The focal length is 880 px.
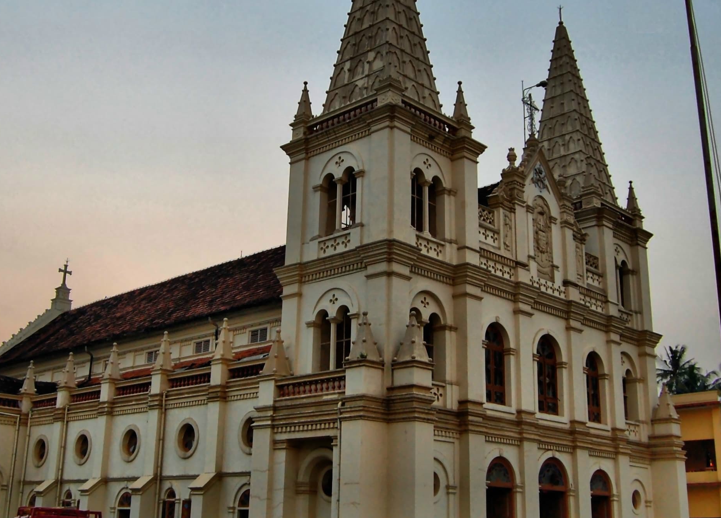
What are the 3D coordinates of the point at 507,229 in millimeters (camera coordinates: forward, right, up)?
(32476, 5440, 1107)

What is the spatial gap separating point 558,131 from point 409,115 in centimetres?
1435

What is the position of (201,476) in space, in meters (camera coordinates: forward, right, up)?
(30.22, -5.49, -7.50)

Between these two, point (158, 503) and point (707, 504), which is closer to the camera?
point (158, 503)

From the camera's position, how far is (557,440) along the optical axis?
31.8 m

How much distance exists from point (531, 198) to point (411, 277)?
8.58 m

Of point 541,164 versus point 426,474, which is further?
point 541,164

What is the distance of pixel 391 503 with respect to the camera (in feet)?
82.4

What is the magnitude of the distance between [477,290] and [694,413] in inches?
907

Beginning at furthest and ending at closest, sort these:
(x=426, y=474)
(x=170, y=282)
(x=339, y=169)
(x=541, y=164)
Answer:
(x=170, y=282) → (x=541, y=164) → (x=339, y=169) → (x=426, y=474)

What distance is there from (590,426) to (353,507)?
42.1ft

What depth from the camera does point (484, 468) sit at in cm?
2786

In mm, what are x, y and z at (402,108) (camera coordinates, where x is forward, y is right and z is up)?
(28502, 1363, 4923)

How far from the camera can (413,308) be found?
2801cm

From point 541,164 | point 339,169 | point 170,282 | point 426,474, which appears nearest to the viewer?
point 426,474

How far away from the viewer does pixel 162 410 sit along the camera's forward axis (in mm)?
33189

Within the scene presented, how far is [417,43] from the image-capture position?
104ft

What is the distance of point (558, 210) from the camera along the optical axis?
35.4 meters

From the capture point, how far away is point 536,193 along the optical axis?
114ft

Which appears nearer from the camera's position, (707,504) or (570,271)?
(570,271)

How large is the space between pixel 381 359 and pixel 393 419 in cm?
178

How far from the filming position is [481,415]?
28198 millimetres

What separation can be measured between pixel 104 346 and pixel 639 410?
24.8 metres
